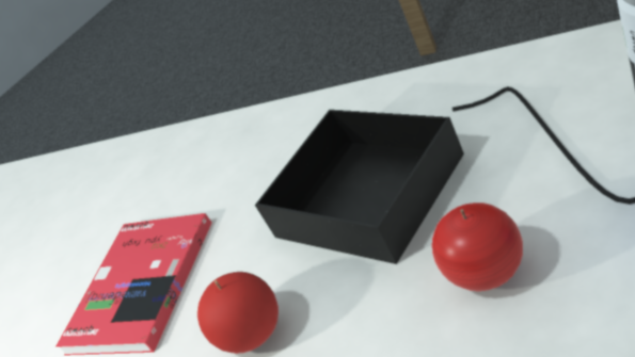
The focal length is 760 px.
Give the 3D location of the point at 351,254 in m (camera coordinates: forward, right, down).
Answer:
(0.774, 0.035, 0.077)

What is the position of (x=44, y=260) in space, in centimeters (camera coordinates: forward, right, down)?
(100.0, -36.0, 10.8)

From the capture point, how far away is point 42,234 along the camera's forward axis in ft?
3.445

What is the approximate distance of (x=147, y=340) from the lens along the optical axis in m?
0.780

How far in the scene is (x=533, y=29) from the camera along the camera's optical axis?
212.6 centimetres

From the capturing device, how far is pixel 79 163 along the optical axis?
3.810 feet

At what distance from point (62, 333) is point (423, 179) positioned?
43.2cm

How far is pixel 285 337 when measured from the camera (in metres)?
0.729

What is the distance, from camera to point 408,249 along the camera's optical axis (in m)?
0.748

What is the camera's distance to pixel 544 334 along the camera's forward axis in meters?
0.618

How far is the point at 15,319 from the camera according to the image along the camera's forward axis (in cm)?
92.9

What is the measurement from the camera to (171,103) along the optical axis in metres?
2.688

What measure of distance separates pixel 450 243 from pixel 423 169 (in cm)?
13.4

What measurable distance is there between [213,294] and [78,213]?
0.425 metres

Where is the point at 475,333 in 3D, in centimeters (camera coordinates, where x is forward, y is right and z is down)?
(64.6, 13.3, 13.0)
